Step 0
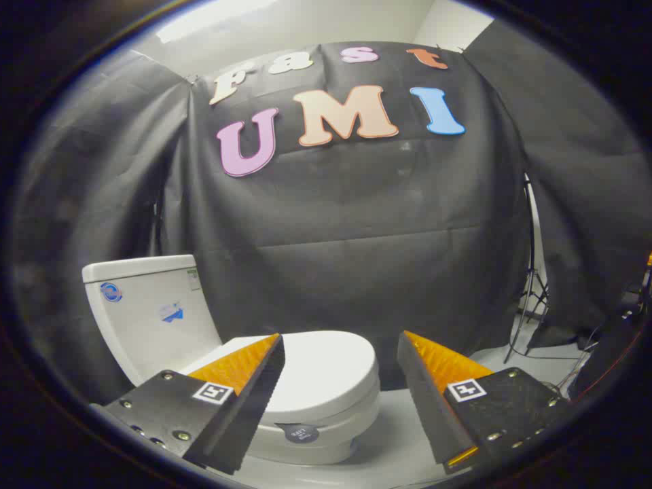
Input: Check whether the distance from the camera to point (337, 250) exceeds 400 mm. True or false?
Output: True
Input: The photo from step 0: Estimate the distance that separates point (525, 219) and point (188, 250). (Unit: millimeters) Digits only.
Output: 1228
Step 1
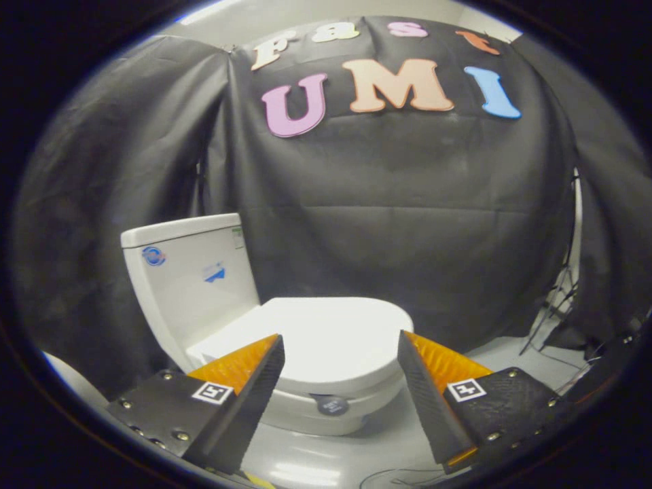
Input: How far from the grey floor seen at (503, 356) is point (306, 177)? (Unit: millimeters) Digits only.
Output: 1067
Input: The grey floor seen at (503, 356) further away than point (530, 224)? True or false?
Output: True
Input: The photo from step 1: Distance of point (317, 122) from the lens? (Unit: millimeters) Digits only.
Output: 612
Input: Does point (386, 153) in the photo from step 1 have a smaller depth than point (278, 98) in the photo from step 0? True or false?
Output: True
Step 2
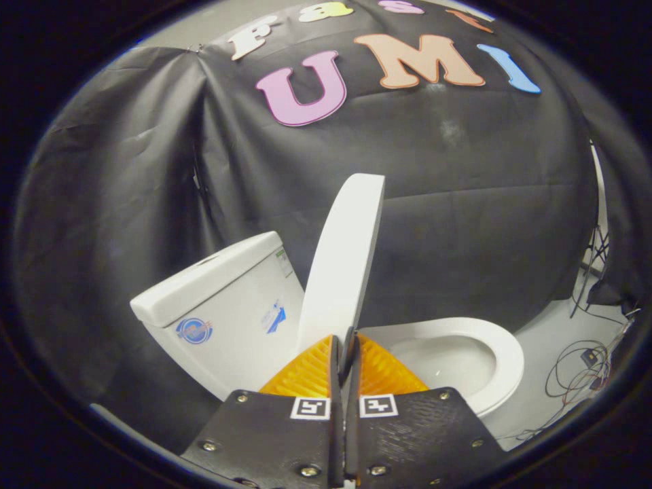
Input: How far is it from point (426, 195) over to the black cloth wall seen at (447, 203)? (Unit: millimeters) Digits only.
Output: 55
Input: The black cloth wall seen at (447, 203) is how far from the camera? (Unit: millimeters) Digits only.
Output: 472
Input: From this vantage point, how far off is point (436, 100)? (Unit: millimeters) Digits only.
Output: 399
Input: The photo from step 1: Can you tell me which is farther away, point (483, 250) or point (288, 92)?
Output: point (288, 92)
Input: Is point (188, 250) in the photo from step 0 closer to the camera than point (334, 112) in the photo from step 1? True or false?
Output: False
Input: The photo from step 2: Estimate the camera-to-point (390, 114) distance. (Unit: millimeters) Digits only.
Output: 456
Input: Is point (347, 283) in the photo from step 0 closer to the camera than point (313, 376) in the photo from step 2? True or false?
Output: False
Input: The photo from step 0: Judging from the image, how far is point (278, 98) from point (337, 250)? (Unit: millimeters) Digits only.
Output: 717
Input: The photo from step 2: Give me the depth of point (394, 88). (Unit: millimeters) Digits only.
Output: 427
